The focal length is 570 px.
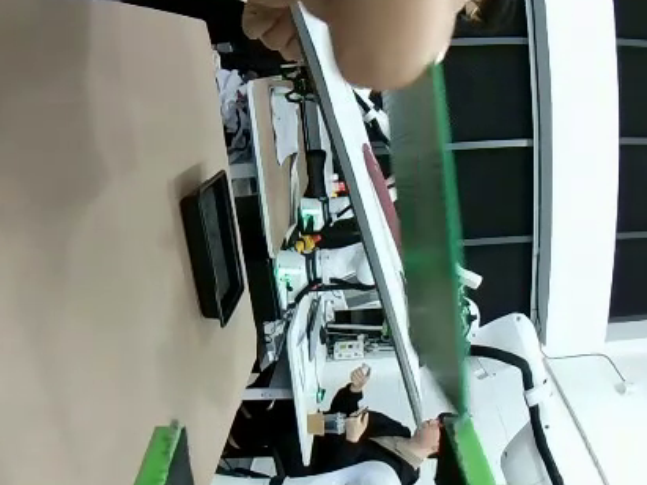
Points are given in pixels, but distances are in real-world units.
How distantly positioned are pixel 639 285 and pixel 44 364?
5435mm

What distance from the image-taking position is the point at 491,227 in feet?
15.75

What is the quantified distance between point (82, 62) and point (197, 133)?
314mm

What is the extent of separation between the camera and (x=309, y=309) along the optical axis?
2498mm

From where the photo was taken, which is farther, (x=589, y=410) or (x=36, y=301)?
(x=589, y=410)

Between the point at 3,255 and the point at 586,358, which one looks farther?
the point at 586,358

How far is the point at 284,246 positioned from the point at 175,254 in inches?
57.23

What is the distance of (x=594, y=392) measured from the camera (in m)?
4.16

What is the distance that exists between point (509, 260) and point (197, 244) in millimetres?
4550

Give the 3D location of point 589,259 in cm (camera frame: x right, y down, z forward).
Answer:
(227.5, 11.2, 452.9)

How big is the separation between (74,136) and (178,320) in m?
0.28

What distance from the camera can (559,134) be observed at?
166.27 inches

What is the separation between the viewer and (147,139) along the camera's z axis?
59.9 centimetres

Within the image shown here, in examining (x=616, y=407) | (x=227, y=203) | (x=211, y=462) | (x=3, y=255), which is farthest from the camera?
(x=616, y=407)

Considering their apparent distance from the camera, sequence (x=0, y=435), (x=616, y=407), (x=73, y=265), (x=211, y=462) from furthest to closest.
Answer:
1. (x=616, y=407)
2. (x=211, y=462)
3. (x=73, y=265)
4. (x=0, y=435)

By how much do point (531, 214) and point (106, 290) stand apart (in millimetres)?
4697

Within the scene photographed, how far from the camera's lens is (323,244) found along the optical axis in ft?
7.37

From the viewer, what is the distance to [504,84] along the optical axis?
4.39 m

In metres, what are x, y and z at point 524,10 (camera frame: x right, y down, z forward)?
(1.614, -1.895, 4.166)

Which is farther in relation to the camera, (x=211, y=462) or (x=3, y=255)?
(x=211, y=462)

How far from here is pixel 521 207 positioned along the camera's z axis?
185.61 inches

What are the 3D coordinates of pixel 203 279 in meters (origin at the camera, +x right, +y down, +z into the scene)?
(-0.154, 0.046, 0.722)

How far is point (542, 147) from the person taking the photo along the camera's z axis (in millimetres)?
4419
